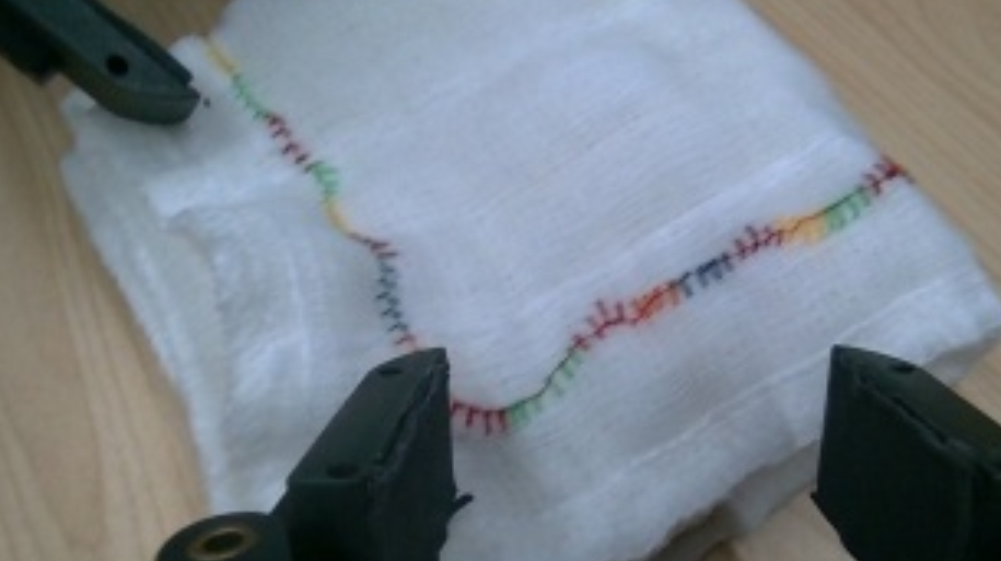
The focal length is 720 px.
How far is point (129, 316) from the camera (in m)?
0.143
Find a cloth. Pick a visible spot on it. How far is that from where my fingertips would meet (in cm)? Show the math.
Where the fingertips would meet: at (632, 389), depth ≈ 11.2 cm
Cloth: at (516, 162), depth ≈ 12.6 cm
Ahead = object depth − fingertip depth = 12.6 − 11.2 = 1.4 cm
Right of the fingertips ≈ -1.9 cm
Down from the fingertips ≈ -3.9 cm
Total distance = √(ahead² + right² + down²) = √(1.4² + (-1.9)² + (-3.9)²) = 4.6 cm
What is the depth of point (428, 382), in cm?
8.4
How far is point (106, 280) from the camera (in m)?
0.146
